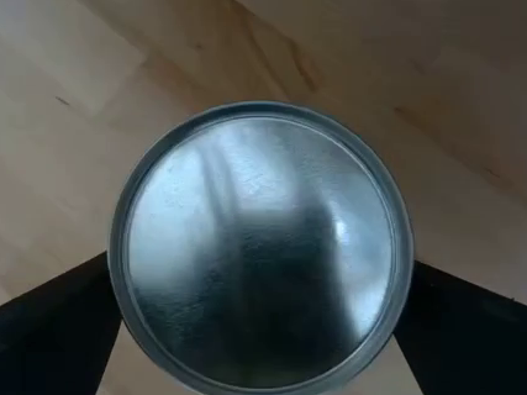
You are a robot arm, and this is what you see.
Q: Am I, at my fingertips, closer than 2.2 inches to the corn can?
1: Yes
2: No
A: 1: Yes
